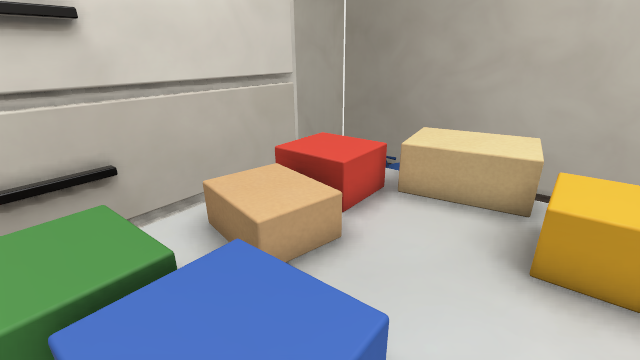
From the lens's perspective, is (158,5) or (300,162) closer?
(300,162)

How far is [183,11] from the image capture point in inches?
40.13

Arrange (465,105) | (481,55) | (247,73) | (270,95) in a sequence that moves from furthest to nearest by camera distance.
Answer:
(465,105)
(481,55)
(270,95)
(247,73)

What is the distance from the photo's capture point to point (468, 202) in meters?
0.460

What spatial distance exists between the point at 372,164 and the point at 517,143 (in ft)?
0.698

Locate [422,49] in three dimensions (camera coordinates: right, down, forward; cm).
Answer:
(81.3, -103.5, 256.7)

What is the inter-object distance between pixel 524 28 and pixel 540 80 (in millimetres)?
356

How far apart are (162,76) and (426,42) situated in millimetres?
2153

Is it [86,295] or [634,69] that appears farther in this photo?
[634,69]

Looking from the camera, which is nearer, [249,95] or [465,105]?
[249,95]

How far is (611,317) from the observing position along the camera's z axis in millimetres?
267

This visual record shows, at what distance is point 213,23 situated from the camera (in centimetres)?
110.6

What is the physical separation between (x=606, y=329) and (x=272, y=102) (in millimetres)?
1298

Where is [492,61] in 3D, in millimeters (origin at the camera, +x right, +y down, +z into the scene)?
(1222, -839, 2293)

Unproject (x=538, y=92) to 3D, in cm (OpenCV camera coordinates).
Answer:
(147.1, -58.9, 217.8)

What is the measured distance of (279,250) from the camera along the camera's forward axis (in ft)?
1.079

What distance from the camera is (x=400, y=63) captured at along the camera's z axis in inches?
106.72

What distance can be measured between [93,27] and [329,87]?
221.3 cm

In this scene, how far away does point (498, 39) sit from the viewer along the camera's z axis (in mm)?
2233

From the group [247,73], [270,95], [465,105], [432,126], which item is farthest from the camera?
[432,126]

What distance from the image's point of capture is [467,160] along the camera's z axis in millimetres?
443

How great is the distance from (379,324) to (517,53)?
8.462 ft

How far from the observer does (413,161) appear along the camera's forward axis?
1.582 ft
